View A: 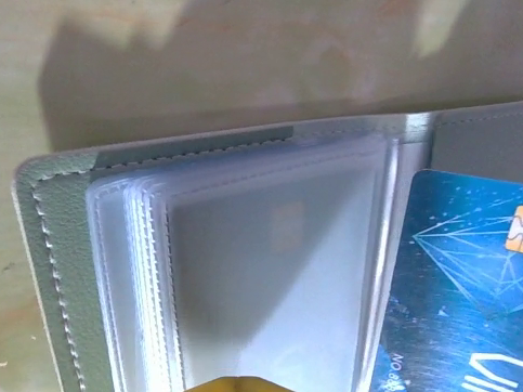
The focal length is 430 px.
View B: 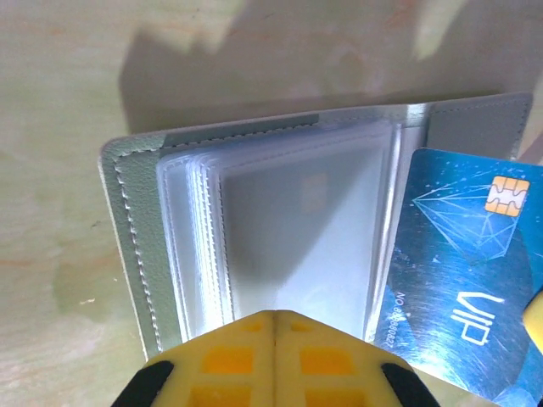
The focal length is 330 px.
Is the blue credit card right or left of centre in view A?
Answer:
right
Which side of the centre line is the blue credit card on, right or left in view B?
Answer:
right
